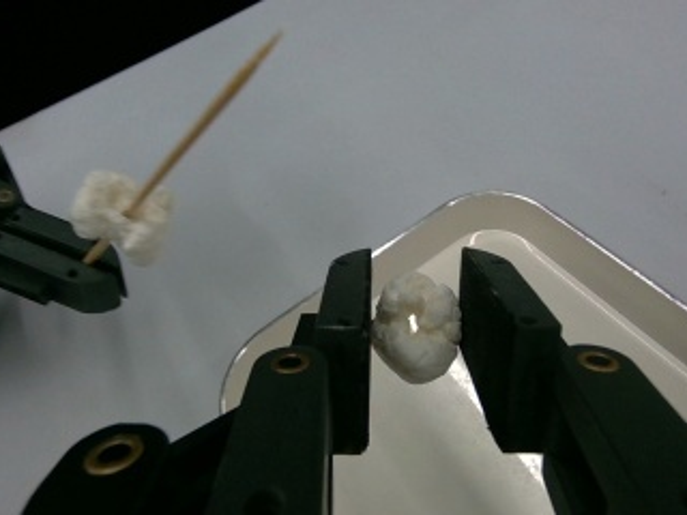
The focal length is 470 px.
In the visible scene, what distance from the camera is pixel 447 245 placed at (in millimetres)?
205

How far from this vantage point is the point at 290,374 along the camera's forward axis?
0.07m

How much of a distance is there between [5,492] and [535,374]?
225mm

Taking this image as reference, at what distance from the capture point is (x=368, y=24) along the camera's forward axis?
1.151ft

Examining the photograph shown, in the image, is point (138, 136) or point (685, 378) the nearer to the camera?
point (685, 378)

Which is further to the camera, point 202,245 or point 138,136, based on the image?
point 138,136

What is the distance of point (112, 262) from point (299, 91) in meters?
0.18

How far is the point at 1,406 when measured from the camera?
8.99 inches

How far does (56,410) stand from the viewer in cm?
21.7

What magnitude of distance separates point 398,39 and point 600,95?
0.486ft

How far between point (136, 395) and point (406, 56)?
0.26 meters

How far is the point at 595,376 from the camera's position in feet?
0.21

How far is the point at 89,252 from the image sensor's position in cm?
19.8

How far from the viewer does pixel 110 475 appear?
55 mm

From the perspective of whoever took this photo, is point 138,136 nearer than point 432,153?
No

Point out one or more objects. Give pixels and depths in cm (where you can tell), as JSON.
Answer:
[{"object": "skewer", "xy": [217, 108]}, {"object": "tray", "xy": [610, 280], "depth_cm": 16.2}]

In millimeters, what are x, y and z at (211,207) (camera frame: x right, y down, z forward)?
(-75, -29, 273)

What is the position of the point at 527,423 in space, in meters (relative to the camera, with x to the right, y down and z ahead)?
(0.029, 0.027, 0.073)
